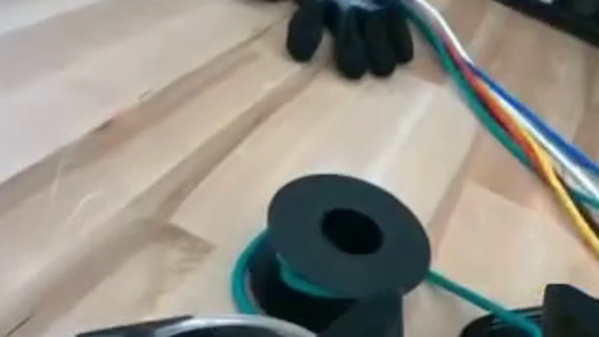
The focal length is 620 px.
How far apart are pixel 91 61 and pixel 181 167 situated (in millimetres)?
100

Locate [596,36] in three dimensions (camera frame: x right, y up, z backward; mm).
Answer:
(334, 150, -656)

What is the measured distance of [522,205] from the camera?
358 millimetres

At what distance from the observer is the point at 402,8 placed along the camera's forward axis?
550 mm

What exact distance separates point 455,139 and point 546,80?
18.5 centimetres

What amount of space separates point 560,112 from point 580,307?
440 millimetres

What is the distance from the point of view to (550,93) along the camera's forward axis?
1.673 feet

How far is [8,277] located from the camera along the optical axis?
23.9 centimetres

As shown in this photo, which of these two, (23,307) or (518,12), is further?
(518,12)

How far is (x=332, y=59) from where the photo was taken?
1.477 feet

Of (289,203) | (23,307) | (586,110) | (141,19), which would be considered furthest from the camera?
(586,110)

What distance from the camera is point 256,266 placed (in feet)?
0.841

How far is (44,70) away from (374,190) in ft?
0.630

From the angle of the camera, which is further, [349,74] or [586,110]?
[586,110]

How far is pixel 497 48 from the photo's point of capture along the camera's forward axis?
0.565 m

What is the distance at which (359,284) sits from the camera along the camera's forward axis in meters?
0.227

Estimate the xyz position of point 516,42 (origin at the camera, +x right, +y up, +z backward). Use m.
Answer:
(0.216, 0.126, -0.591)

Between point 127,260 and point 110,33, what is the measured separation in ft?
0.627

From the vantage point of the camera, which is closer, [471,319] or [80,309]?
[80,309]

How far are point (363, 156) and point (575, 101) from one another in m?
0.261

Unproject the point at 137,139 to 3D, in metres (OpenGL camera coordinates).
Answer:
(-0.078, 0.014, -0.322)

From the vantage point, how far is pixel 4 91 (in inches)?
12.90

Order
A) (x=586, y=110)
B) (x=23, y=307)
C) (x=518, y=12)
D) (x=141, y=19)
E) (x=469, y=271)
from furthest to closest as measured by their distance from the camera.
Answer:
(x=518, y=12)
(x=586, y=110)
(x=141, y=19)
(x=469, y=271)
(x=23, y=307)
